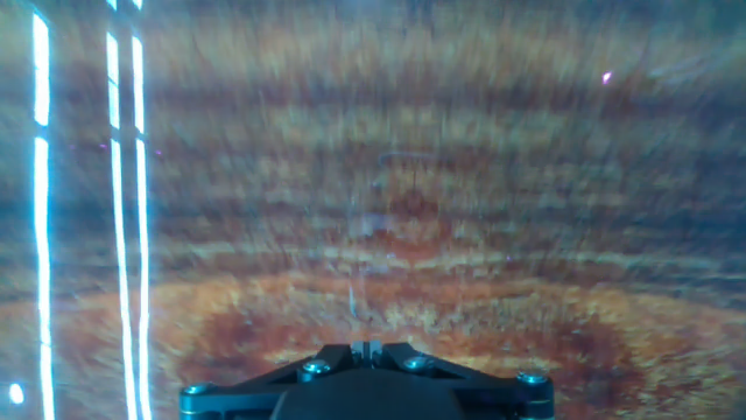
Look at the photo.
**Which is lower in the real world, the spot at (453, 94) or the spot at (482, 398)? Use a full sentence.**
The one that's lower is the spot at (453, 94).

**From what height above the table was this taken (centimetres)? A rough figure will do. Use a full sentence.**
The camera is 33 cm above the table.

